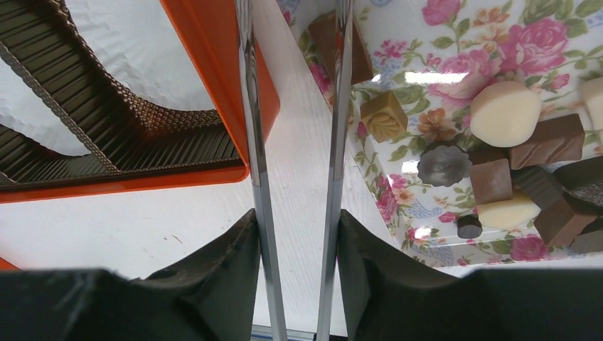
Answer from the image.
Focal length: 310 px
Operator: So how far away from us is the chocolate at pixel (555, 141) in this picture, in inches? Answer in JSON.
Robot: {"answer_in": 6}
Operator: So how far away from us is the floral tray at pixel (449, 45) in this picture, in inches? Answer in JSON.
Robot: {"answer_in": 6}
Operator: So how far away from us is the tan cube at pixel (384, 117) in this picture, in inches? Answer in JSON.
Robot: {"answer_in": 7}
